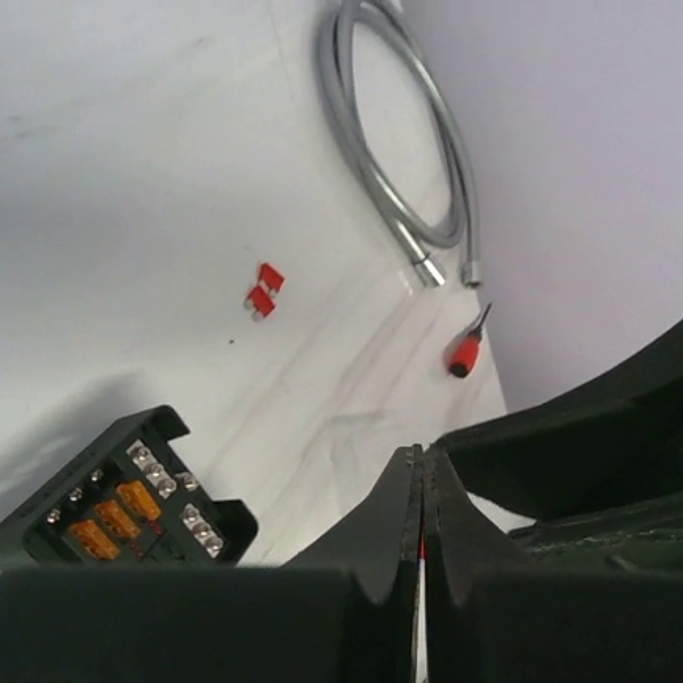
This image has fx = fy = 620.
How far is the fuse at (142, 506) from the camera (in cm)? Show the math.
True span ≈ 2.0 cm
Endpoints: (127, 483), (152, 520)
Span in pixels = √((152 - 127)² + (520 - 483)²) = 45 px
Distance = focal length × true span / span in pixels = 620 × 2.0 / 45 = 27.6 cm
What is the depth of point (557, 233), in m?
0.696
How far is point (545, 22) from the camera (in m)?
0.646
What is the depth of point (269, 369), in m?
0.399
